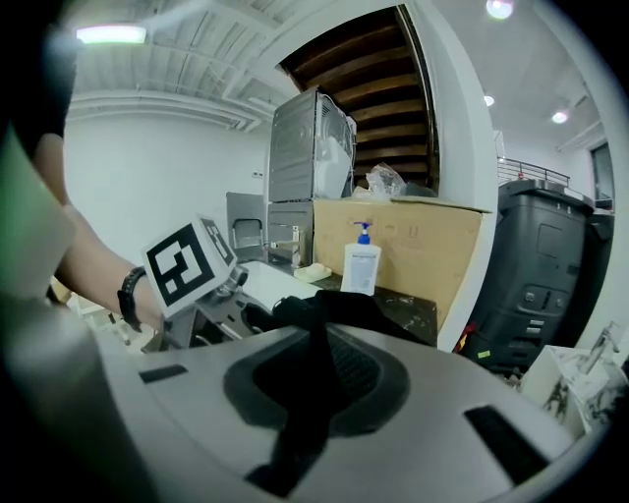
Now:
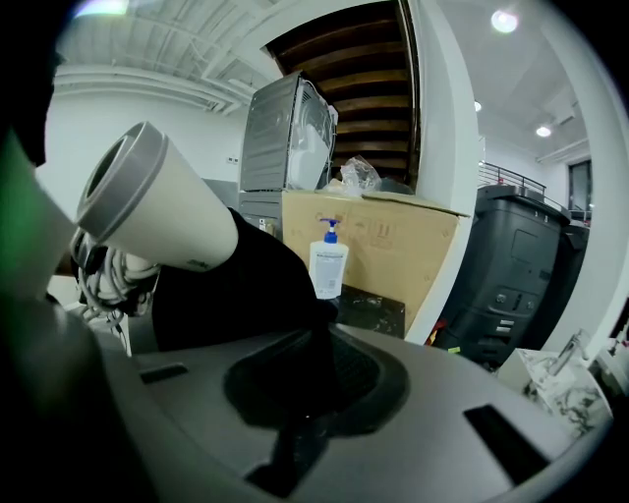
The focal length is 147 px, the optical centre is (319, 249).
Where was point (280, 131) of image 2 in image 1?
[304, 144]
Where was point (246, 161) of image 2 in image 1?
[273, 175]
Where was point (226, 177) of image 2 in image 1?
[252, 190]
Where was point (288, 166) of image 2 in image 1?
[314, 177]
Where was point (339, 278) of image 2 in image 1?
[373, 278]
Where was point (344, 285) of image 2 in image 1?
[376, 286]
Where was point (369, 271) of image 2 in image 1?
[399, 271]
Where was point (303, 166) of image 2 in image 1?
[328, 176]
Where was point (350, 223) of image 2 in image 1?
[380, 226]
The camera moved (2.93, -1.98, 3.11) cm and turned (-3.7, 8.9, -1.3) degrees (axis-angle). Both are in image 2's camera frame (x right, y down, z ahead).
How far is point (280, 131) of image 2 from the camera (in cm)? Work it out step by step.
Same point in image 1: (304, 144)
Lens distortion: too large to triangulate
Estimated depth ≈ 75.0 cm
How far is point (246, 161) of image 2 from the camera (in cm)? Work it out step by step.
Same point in image 1: (273, 175)
Lens distortion: too large to triangulate
Estimated depth ≈ 94.1 cm
